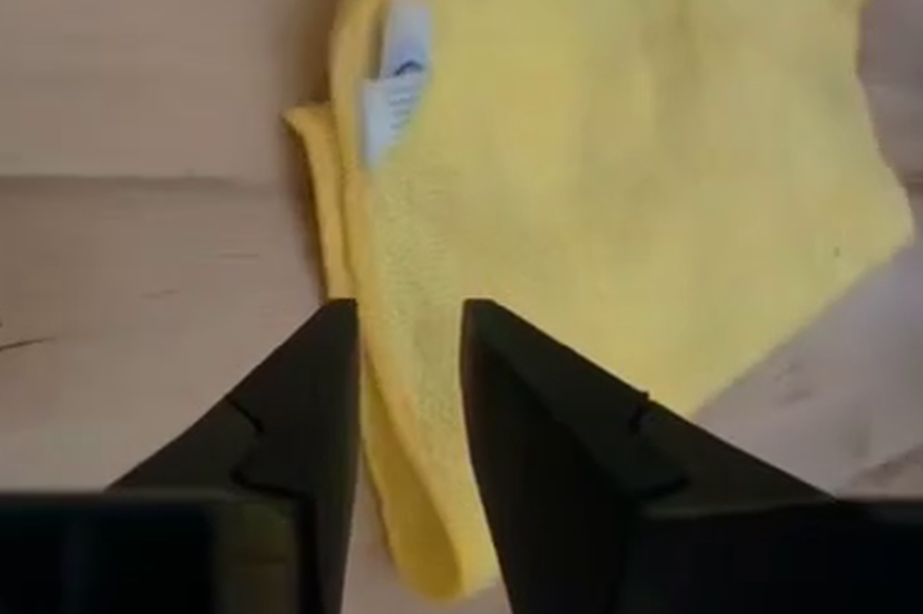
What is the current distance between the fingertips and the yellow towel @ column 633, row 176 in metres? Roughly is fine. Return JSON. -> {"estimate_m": 0.18}
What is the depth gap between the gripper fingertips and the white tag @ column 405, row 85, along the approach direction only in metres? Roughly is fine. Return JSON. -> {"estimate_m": 0.10}
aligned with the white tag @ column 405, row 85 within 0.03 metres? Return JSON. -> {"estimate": true}
